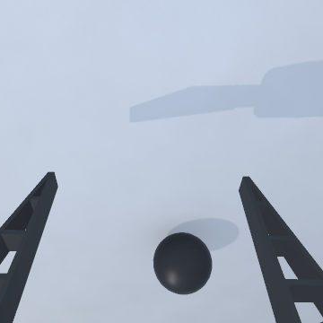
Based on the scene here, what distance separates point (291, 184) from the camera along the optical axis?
20.6 cm

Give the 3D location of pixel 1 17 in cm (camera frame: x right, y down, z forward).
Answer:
(-6.9, -6.2, 12.4)

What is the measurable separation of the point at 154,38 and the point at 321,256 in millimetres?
242

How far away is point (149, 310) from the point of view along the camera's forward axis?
305 millimetres

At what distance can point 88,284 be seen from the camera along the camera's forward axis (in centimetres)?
26.3

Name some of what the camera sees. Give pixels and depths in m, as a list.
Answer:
- ball [182,263]: 0.195 m

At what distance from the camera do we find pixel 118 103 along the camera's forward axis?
155mm

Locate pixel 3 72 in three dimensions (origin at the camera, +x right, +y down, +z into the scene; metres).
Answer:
(-0.076, -0.042, 0.139)

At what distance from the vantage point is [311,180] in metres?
0.205

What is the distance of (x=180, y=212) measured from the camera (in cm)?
21.3

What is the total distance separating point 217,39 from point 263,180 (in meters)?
0.102

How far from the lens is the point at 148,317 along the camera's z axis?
314 millimetres

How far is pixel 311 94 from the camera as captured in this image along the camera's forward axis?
6.42 inches
